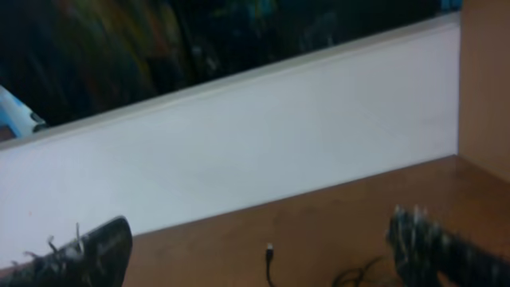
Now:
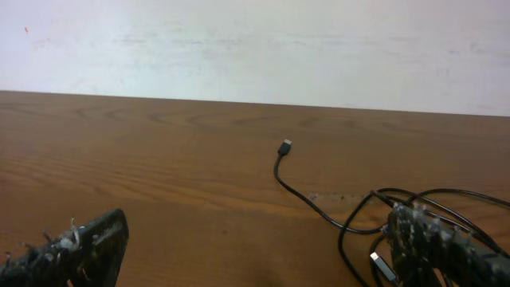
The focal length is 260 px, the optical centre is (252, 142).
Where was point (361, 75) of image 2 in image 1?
[305, 171]
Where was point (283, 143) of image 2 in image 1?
[266, 248]
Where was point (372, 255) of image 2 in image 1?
out of view
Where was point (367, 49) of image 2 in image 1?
[303, 154]
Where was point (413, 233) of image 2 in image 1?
on the gripper
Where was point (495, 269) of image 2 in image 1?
on the gripper
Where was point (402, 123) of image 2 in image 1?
[345, 199]
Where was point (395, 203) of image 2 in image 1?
[352, 281]
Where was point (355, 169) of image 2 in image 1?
[321, 257]
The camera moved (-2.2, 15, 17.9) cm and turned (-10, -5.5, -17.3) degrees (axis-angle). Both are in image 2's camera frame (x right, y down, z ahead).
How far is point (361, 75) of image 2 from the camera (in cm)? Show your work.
Same point in image 1: (305, 171)
Lens distortion: small
Corrected for the turn = (305, 171) rotated by (10, 5.5, 17.3) degrees = (326, 145)
Disparity in y = 145 - 75 = 70 px
Pixels from centre = 145 - 142 = 3 px
Depth = (focal length * move down - pixels from centre * move ahead) / disparity = (260 * 15 - 3 * 17.9) / 70 = (3900 - 53.7) / 70 = 3846.3 / 70 = 54.9 cm
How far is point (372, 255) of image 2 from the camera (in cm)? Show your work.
Same point in image 1: out of view, so can't triangulate
Depth by eye ~ 26.5 cm
